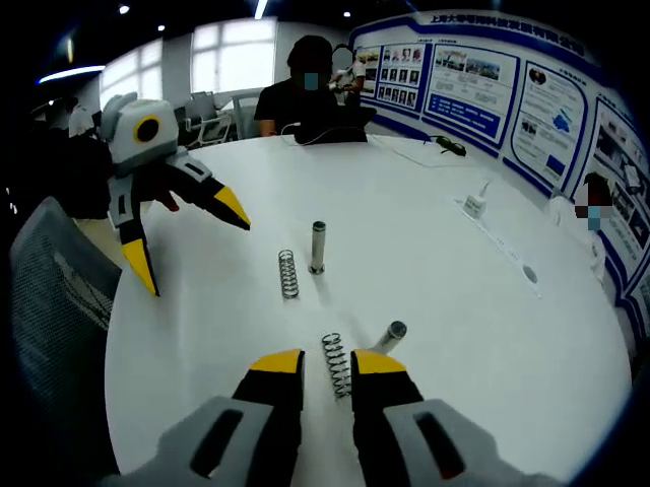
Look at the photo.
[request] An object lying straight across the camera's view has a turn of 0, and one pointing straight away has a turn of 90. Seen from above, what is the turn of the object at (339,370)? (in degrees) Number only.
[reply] 78
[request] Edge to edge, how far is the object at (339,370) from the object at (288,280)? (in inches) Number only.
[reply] 2
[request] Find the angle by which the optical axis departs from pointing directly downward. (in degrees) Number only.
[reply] 48
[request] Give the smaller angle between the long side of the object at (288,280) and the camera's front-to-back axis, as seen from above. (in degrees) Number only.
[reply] 17
